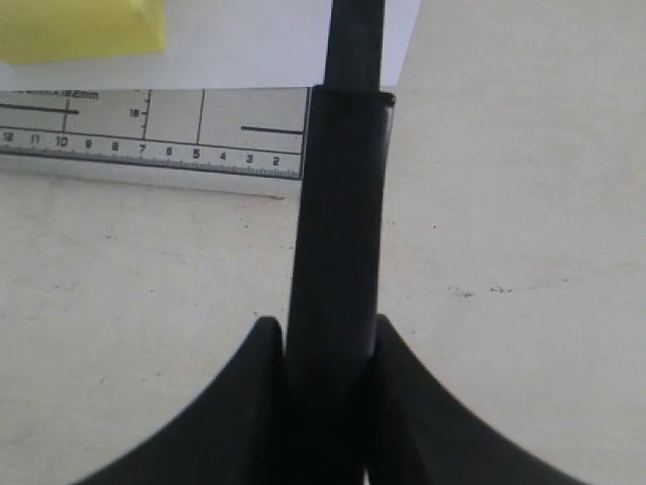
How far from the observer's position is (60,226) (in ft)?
0.721

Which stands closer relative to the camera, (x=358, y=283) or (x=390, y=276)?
(x=358, y=283)

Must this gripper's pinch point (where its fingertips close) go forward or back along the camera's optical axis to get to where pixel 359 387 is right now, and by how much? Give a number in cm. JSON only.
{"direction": "back", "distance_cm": 3.5}

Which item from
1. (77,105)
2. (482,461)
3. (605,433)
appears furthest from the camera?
(605,433)

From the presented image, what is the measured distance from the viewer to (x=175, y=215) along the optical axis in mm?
220

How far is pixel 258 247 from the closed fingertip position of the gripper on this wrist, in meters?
0.104

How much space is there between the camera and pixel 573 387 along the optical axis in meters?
0.212

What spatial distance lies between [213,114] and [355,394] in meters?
0.131

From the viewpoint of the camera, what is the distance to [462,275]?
0.710ft

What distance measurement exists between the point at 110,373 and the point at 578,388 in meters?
0.199

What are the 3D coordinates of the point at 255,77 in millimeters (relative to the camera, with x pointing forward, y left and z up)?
(187, 24, 54)

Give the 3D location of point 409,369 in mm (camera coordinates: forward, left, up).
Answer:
(87, -15, -26)

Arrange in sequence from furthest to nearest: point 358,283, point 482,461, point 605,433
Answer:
point 605,433
point 358,283
point 482,461

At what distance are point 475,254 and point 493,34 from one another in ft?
0.323

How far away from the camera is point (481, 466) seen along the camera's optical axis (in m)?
0.063

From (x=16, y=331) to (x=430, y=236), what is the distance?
0.184 metres

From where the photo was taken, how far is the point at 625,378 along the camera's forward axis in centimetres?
21.2

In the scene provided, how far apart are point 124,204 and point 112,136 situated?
1.72 inches

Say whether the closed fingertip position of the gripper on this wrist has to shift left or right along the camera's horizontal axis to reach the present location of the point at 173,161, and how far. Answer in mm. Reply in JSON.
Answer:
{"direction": "left", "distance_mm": 54}

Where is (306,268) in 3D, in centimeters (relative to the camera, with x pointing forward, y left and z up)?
(8.9, 0.3, -0.8)

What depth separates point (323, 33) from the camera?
0.620 ft

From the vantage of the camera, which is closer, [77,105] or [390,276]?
[77,105]

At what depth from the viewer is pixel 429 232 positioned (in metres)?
0.218

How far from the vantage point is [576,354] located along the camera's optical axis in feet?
0.700

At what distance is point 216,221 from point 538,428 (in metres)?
0.163

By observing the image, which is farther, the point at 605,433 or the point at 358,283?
the point at 605,433

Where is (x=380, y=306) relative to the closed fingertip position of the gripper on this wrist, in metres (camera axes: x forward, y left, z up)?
(0.096, -0.026, -0.005)
